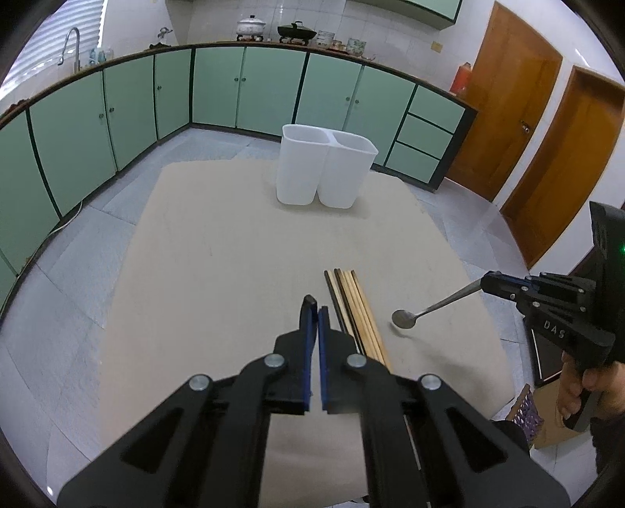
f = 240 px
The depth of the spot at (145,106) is 1.066 m.
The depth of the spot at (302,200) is 0.403 m.
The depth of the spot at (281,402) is 0.063 m.
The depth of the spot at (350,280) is 0.316 m.
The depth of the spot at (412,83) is 1.156 m.
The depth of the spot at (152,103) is 1.109 m.
